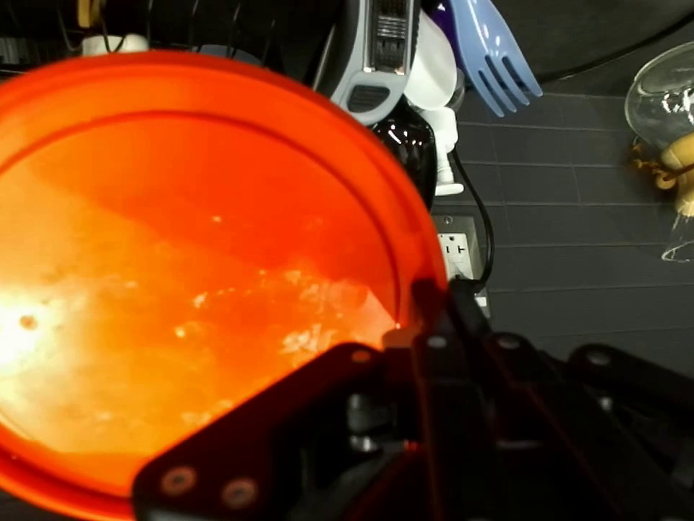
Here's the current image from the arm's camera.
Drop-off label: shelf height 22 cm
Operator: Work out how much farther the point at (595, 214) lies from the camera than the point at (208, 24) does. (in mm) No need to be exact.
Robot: 185
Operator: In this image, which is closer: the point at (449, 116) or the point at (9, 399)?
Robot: point at (9, 399)
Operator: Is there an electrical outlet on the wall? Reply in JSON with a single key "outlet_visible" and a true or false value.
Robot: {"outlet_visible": true}
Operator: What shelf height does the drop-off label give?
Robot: 22 cm
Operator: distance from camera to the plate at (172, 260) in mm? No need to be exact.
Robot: 159
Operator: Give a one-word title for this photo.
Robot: Kitchenware
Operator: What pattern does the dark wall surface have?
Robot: Rectangular tiles with thin lines
